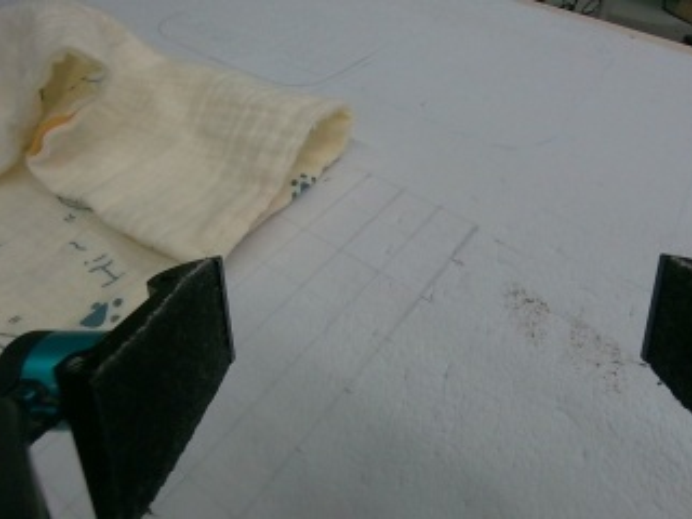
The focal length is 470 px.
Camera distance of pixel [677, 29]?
The depth is 191.2 cm.

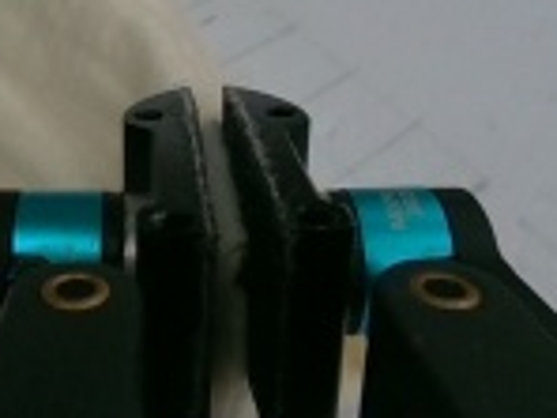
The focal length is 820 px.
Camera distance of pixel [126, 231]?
The depth is 8.1 cm.

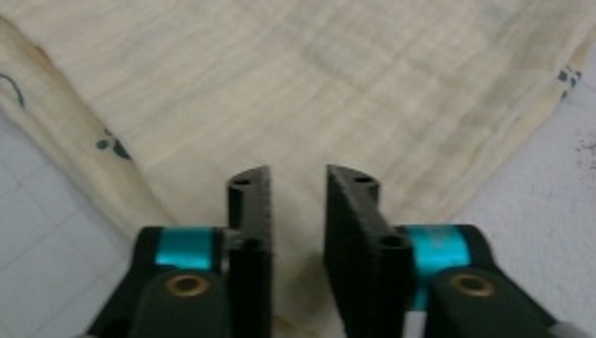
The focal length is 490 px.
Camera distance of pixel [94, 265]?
The depth is 11.4 cm.

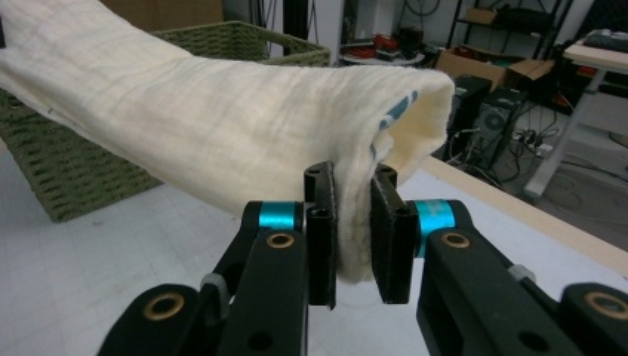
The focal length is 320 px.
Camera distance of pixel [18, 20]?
The depth is 19.9 cm.

